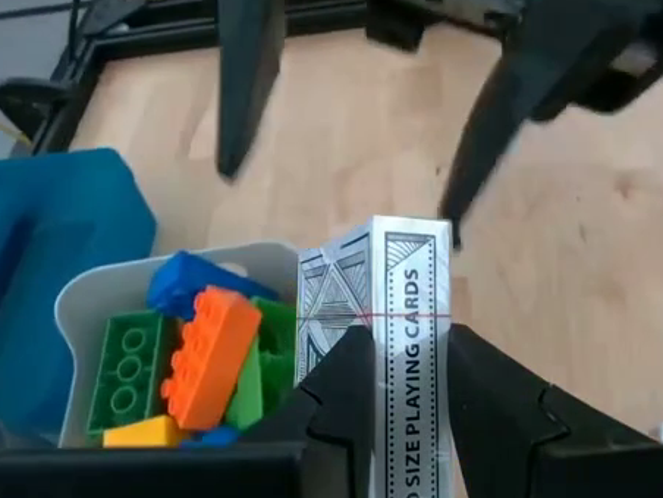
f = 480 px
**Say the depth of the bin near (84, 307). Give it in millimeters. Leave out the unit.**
264

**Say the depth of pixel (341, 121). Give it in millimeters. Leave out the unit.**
404

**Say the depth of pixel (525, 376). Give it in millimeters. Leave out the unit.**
75

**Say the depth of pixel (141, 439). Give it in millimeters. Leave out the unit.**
224

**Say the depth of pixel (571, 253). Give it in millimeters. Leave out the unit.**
300

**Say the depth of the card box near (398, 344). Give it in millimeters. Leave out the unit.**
97

